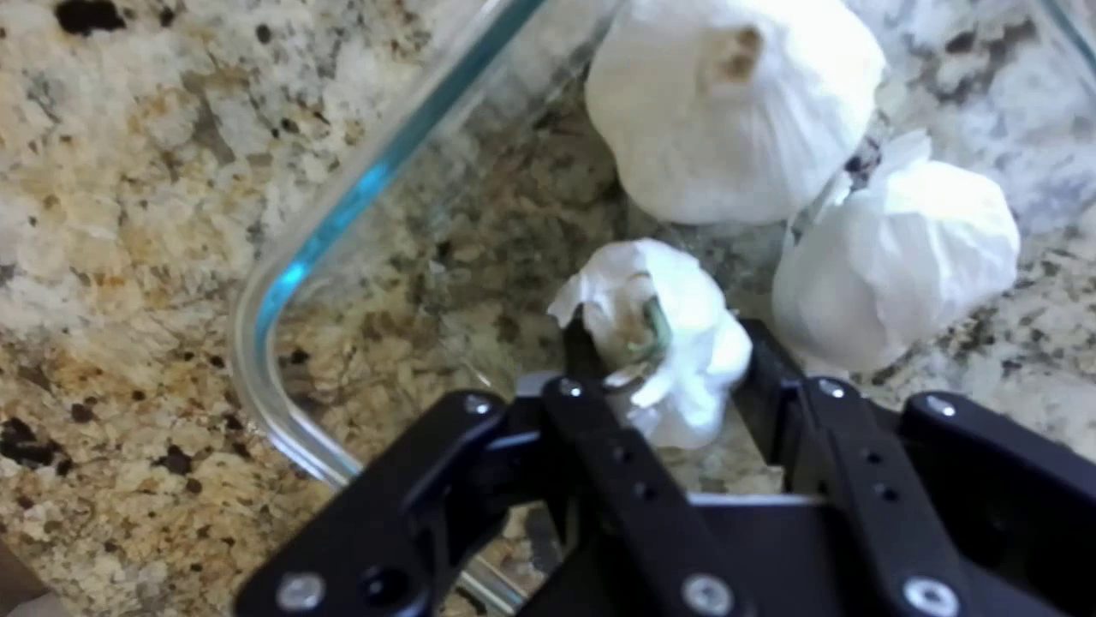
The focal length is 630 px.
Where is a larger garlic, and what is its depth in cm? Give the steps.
Position in the image: (903, 258)
Edges: (833, 209), (952, 322)
Size in the image = √((952 - 833)² + (322 - 209)²) = 164 px
Actual size ≈ 3.5 cm
Distance = focal length × actual size / size in the image = 630 × 3.5 / 164 = 13.4 cm
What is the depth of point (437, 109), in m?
0.17
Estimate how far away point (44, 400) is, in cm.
20.3
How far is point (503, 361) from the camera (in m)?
0.19
